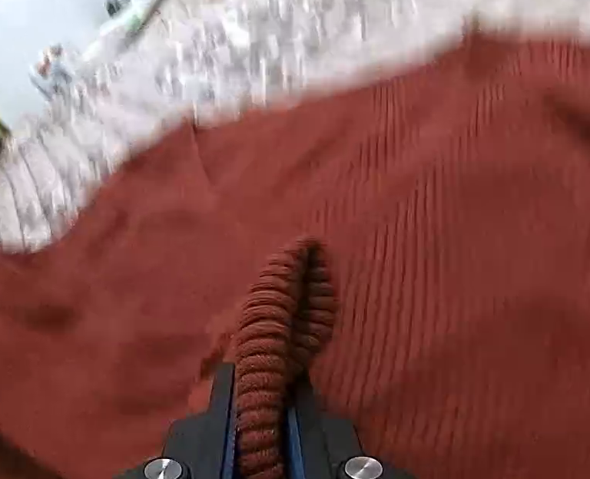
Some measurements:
Question: Check whether the distance from the camera to the spot at <424, 463> exceeds 23 centimeters. (yes/no)
Answer: no

Question: Estimate the distance from the camera to the spot at <189, 170>. Measure in cm.
Answer: 25.8 centimeters

Question: Next: the spot at <37, 239> or the spot at <100, 28>, which is closer to the camera?
Answer: the spot at <37, 239>

